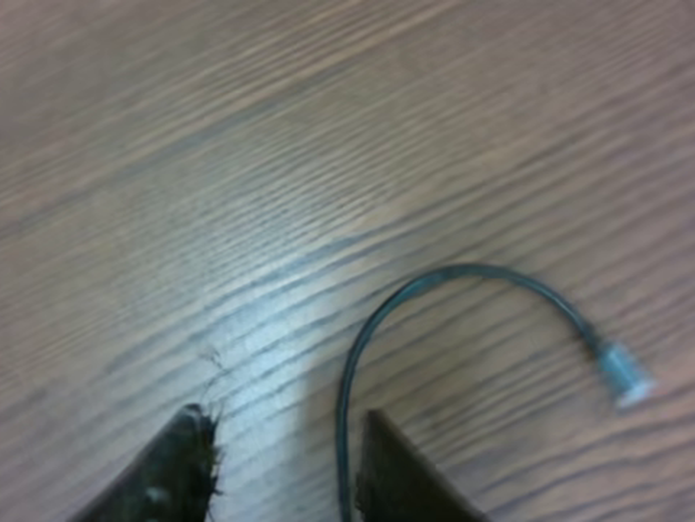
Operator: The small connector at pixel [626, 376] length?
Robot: Around 28 millimetres long.
